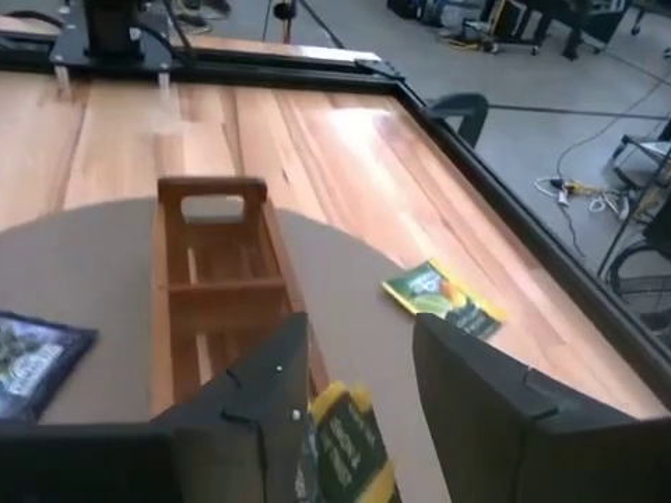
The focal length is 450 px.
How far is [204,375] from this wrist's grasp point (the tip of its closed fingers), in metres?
0.168

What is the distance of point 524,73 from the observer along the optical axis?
389.9 cm

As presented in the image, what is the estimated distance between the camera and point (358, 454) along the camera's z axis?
0.538ft

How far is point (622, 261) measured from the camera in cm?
184.5

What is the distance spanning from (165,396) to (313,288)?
150 mm

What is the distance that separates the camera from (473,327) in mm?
321

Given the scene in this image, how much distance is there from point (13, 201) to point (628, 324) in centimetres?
46.8

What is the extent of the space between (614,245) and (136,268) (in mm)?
2213

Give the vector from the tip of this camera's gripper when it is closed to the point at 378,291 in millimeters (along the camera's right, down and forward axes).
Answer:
(23, 11, 228)

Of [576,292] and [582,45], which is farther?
[582,45]

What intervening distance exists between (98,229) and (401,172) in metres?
0.296

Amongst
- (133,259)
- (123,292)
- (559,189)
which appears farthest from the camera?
(559,189)

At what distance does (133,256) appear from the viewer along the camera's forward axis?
0.312 m

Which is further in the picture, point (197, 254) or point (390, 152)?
point (390, 152)

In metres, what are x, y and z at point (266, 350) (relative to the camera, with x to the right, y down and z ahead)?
(-0.013, 0.018, 0.082)

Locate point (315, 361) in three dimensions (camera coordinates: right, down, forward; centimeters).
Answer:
(-1.0, 5.3, 22.1)

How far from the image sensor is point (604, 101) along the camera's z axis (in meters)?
3.678

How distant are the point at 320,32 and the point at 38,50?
3405 millimetres

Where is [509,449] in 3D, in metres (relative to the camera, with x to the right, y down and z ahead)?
(0.025, 0.028, 0.065)

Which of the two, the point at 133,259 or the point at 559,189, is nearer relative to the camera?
the point at 133,259

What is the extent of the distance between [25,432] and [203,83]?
0.581m

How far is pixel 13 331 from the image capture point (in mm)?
247

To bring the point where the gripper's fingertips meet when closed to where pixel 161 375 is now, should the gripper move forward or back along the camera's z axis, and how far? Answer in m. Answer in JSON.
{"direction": "forward", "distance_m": 0.091}

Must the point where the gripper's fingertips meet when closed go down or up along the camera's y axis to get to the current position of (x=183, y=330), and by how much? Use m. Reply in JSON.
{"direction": "down", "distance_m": 0.026}

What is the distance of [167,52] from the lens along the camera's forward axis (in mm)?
535

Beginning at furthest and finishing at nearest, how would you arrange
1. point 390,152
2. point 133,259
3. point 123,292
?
1. point 390,152
2. point 133,259
3. point 123,292

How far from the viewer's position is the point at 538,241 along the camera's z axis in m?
0.412
